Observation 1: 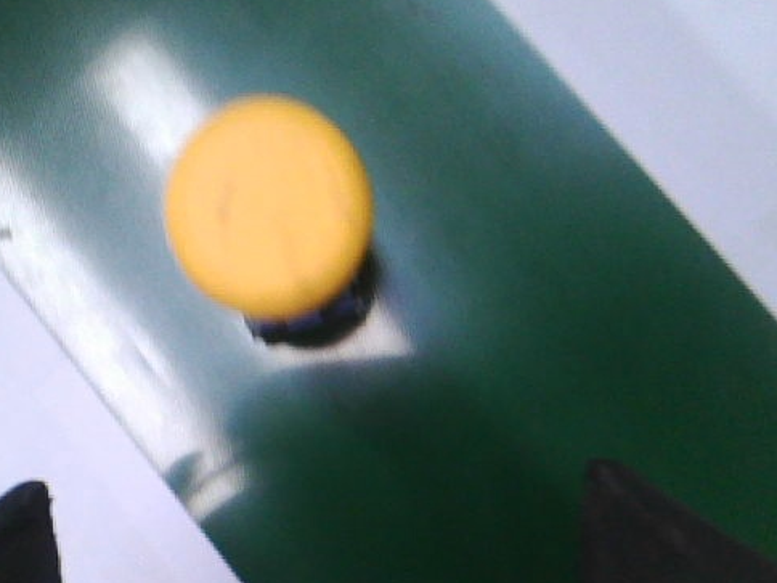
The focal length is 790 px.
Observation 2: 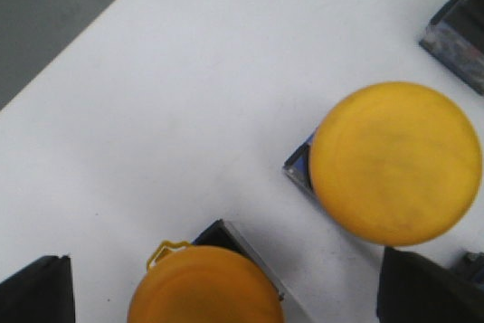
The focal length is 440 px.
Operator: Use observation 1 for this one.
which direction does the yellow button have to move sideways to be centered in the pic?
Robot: Right.
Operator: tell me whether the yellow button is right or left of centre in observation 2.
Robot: Right.
